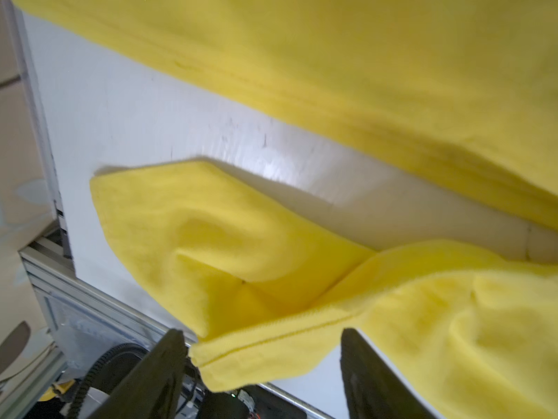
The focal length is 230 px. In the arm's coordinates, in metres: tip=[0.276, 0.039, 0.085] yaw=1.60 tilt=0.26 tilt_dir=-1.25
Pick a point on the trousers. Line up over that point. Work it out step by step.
Trousers: at (255, 340)
Where the gripper would land: (287, 235)
Error right in the image ≈ -0.010 m
Error up in the image ≈ -0.045 m
Image right, in the arm's axes = (cos(yaw), sin(yaw)) = (cos(1.60), sin(1.60)) = (-0.029, 1.000)
Image up, in the arm's axes = (-sin(yaw), cos(yaw)) = (-1.000, -0.029)
Move = error right × image right + error up × image up = -0.010 × (-0.029, 1.000) + (-0.045) × (-1.000, -0.029) = (0.045, -0.009) m
Goal = tip + move = (0.276, 0.039) + (0.045, -0.009) = (0.321, 0.030) m
Length of the move = √(0.045² + (-0.009)²) = 0.046 m
Lined up before the move (within 0.02 m)? 0.046 ≥ 0.02, so no
